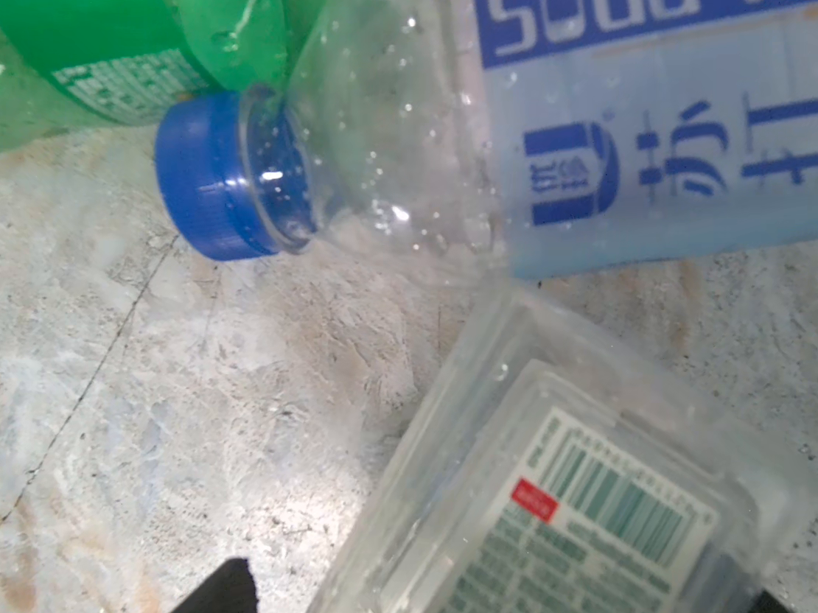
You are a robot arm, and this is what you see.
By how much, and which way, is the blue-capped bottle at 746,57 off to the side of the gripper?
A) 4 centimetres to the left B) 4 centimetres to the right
B
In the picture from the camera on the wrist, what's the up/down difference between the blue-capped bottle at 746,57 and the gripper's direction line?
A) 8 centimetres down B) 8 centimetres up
B
